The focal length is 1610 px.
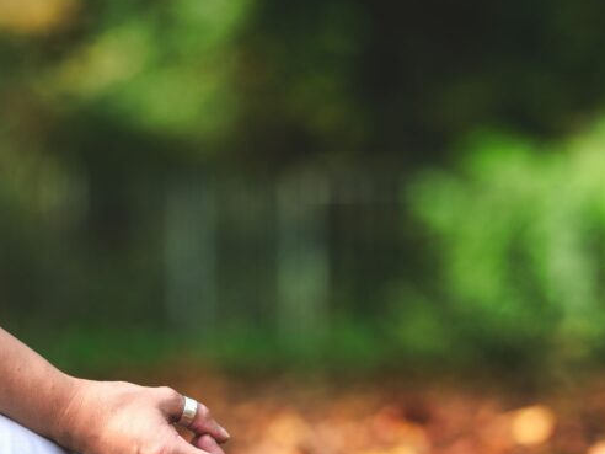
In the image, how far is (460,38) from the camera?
2138cm

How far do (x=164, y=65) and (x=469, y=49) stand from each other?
4392 mm

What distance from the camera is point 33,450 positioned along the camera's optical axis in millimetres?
2452

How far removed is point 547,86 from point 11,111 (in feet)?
21.5

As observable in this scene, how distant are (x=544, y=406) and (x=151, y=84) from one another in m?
11.6

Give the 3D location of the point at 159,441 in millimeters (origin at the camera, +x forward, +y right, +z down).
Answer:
(2320, -208, 310)

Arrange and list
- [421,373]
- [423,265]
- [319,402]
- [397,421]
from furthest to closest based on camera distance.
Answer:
[423,265] → [421,373] → [319,402] → [397,421]

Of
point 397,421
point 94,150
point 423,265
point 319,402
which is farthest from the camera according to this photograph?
point 94,150

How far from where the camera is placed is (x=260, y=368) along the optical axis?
11961 millimetres

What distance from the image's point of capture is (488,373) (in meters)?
11.0

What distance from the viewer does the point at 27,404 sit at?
244cm

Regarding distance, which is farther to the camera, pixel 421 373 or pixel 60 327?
pixel 60 327

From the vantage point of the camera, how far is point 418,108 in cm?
2110

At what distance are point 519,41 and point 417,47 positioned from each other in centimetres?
151

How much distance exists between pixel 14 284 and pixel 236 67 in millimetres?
4449

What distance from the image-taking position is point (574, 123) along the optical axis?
1911cm

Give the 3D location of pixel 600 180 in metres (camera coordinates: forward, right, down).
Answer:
(12.70, 2.32, -0.36)

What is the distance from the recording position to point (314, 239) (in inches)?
618

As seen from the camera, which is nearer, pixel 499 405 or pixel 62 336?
pixel 499 405

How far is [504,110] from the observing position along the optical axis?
20.2 meters

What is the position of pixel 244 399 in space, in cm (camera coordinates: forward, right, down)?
(934, -34, 100)

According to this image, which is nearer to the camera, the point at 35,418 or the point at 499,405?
the point at 35,418

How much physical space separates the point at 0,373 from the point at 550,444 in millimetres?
4142
